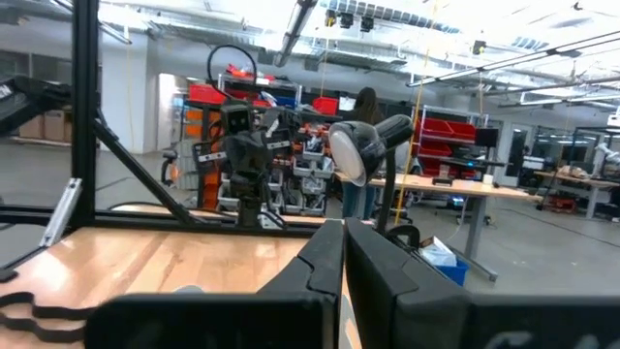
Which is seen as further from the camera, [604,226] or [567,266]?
[604,226]

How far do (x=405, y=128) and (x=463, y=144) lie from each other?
3951 millimetres

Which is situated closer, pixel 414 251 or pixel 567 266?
pixel 414 251

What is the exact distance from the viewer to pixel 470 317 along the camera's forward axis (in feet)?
0.112

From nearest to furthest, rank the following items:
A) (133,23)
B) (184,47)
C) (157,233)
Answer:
(157,233) → (133,23) → (184,47)

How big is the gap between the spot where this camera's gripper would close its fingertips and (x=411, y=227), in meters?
0.762

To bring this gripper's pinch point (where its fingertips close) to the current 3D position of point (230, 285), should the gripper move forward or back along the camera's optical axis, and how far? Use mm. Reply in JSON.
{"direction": "forward", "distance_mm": 397}

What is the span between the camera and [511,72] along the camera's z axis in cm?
500.4

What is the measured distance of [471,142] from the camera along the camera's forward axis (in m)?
4.081

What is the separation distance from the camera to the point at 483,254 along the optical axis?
3.206m

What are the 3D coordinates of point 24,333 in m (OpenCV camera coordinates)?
(-0.322, 0.178, 0.350)

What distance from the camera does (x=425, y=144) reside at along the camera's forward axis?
13.164ft

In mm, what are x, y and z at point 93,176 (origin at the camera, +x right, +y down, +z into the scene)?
(-462, 2, 658)

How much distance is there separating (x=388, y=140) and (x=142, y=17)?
5009 mm

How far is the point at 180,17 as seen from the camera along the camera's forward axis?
4.387 m

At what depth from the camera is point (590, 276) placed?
2939mm

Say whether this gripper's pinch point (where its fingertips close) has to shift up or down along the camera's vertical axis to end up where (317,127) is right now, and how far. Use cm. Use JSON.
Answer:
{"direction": "up", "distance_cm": 37.0}

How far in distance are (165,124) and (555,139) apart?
243.38 inches

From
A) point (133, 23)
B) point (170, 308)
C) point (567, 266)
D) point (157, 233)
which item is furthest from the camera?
point (133, 23)

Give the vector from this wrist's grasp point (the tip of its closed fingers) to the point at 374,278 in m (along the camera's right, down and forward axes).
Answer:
(0.003, 0.004, -0.041)

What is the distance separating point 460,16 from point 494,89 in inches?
67.06

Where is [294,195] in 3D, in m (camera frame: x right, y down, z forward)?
(-0.123, 0.146, 2.355)

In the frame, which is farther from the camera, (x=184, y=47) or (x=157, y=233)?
(x=184, y=47)

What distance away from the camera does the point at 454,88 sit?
5.237 m

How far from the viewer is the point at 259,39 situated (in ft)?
15.252

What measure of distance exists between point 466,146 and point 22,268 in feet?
14.423

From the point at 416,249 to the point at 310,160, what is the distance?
1.585m
